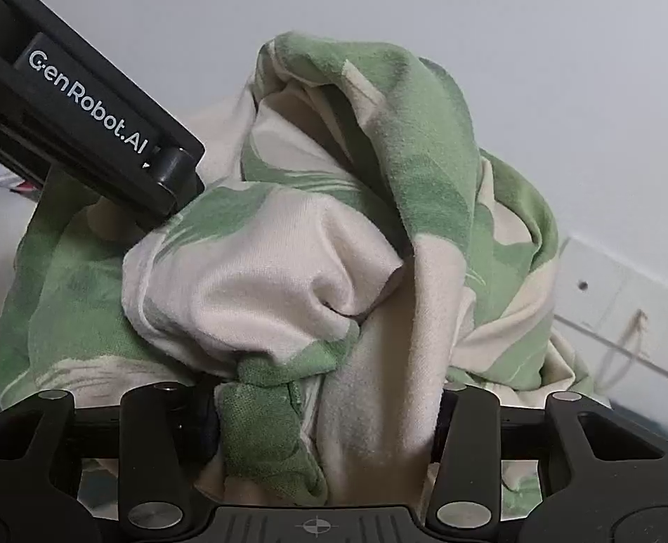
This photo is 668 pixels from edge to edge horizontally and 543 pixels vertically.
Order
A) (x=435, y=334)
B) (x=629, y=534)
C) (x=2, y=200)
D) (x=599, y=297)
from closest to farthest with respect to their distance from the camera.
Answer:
(x=629, y=534)
(x=435, y=334)
(x=2, y=200)
(x=599, y=297)

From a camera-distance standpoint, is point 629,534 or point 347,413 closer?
point 629,534

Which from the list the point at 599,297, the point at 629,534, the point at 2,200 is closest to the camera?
the point at 629,534

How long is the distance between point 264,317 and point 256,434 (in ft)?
0.082

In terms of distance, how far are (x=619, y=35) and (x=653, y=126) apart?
0.343ft

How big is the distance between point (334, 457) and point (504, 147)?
19.41 inches

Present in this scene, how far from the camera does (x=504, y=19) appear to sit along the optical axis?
0.482 metres

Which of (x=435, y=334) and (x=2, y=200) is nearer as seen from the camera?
(x=435, y=334)

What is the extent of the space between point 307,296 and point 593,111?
1.675 ft

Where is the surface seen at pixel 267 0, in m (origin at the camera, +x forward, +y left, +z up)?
(0.544, 0.075, 0.312)

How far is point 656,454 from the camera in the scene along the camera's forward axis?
0.227ft

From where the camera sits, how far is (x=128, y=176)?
0.108m

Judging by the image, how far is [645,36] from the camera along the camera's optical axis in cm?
44.2

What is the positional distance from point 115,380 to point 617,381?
649mm

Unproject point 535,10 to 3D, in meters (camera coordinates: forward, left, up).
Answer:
(0.469, -0.214, 0.268)

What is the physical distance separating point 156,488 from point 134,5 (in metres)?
0.697

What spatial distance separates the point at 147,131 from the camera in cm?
11.1

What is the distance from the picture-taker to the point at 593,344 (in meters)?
0.590

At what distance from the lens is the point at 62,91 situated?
0.098 metres

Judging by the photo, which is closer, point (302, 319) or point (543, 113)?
point (302, 319)

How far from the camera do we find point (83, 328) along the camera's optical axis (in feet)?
0.386

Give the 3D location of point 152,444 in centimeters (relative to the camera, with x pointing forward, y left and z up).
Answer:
(7.6, 2.8, -2.8)

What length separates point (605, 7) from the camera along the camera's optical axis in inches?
17.53
